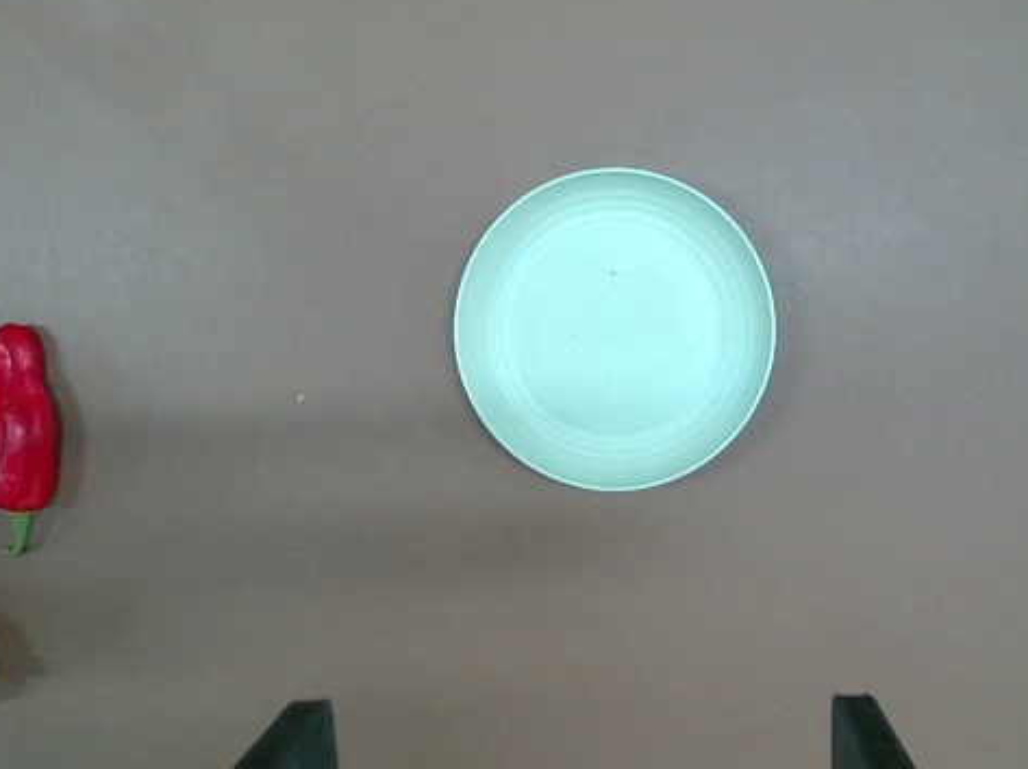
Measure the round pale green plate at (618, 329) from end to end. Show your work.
Actual span ≈ 22.9 cm
Endpoints: (500, 444), (729, 215)
Span in the image = √((729 - 500)² + (444 - 215)²) = 324 px
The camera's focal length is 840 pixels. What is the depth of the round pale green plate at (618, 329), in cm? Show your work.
Depth = focal length × actual span / span in the image = 840 × 22.9 / 324 = 59.4 cm
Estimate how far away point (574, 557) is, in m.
0.632
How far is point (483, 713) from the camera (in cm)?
64.8
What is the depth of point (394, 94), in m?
0.596
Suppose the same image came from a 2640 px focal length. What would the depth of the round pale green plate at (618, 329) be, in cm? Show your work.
Depth = focal length × actual span / span in the image = 2640 × 22.9 / 324 = 186.6 cm
